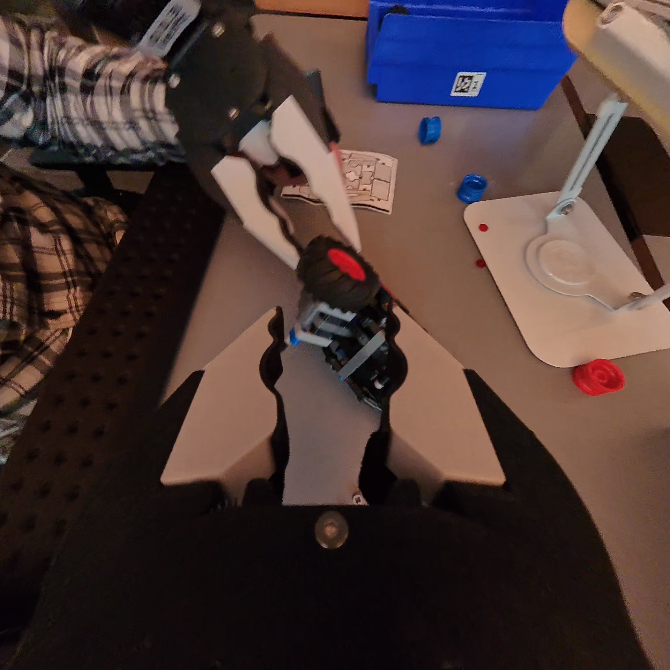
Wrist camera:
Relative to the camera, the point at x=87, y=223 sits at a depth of 38.3 centimetres.
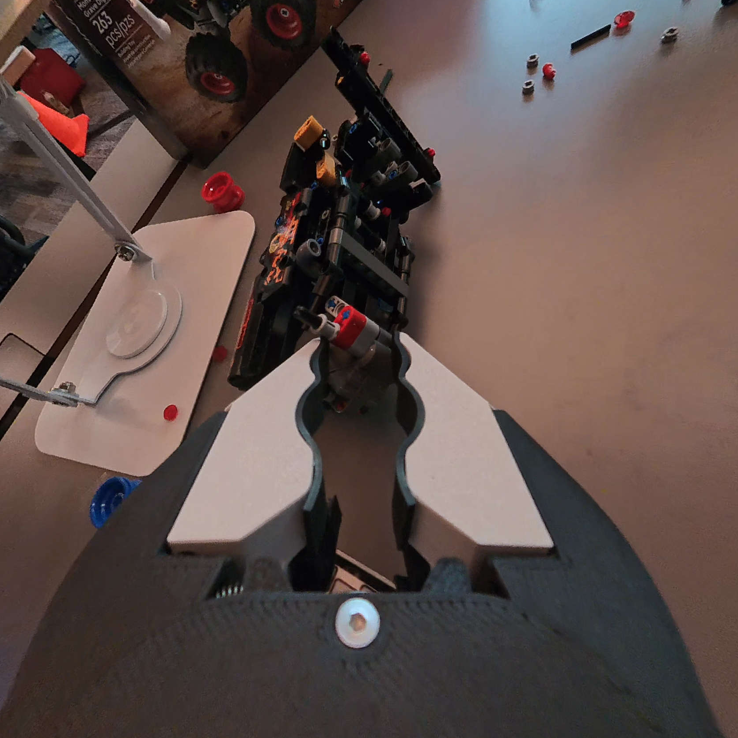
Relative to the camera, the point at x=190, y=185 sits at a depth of 36.0 centimetres.
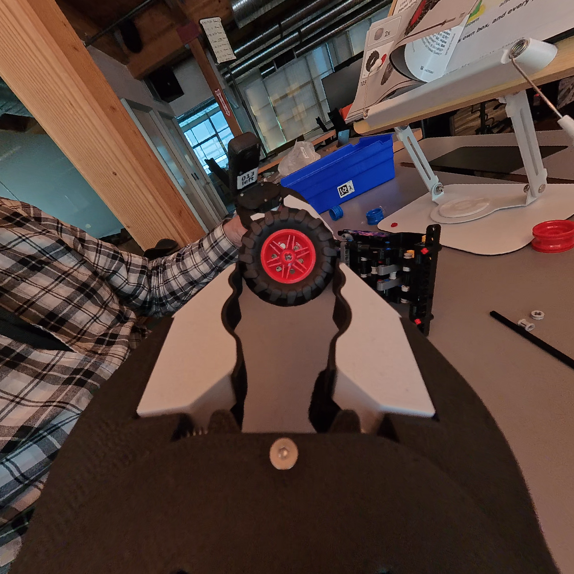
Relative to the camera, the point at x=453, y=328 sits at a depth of 22.1 centimetres.
